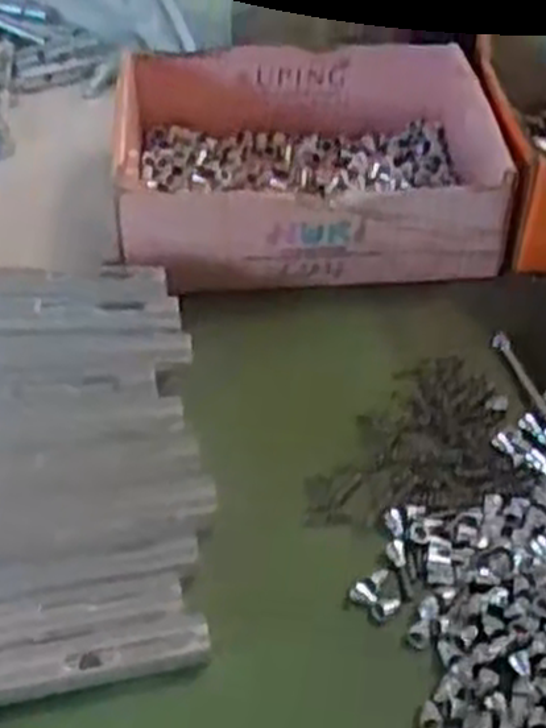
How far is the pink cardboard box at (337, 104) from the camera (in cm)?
50.3
